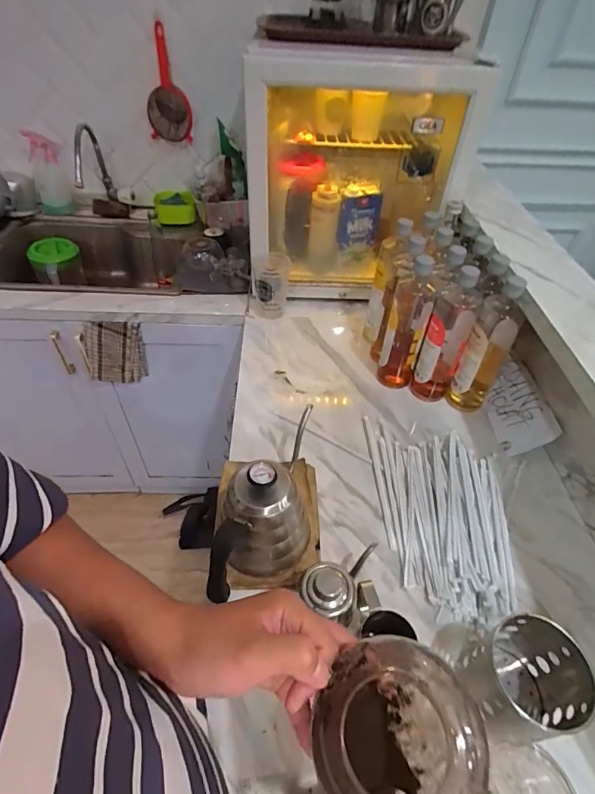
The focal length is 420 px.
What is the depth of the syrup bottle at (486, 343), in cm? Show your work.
Endpoints: (518, 276), (461, 411)
Actual size ≈ 26.3 cm
Size in the image = √((518 − 461)² + (411 − 276)²) = 147 px
Depth = focal length × actual size ÷ size in the image = 420 × 26.3 ÷ 147 = 75.1 cm
